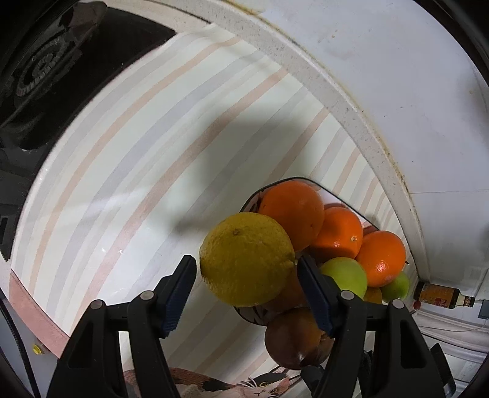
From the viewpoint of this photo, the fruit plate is 16.9 cm away.
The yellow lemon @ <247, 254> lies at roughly 9.5 cm from the camera.
